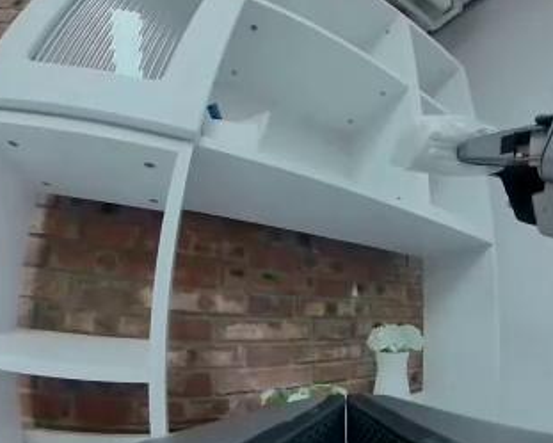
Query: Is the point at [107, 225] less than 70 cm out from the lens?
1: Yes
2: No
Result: 1: Yes
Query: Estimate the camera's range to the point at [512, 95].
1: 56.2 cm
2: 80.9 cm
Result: 2: 80.9 cm
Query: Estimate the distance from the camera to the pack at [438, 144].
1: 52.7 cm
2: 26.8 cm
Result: 2: 26.8 cm
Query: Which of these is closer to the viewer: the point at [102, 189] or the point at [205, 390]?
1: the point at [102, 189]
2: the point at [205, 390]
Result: 1: the point at [102, 189]
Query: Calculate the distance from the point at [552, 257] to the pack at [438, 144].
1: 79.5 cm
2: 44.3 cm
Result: 1: 79.5 cm
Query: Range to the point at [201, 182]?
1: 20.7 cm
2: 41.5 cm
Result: 2: 41.5 cm
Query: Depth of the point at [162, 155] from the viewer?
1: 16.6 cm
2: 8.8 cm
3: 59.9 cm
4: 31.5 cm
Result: 4: 31.5 cm
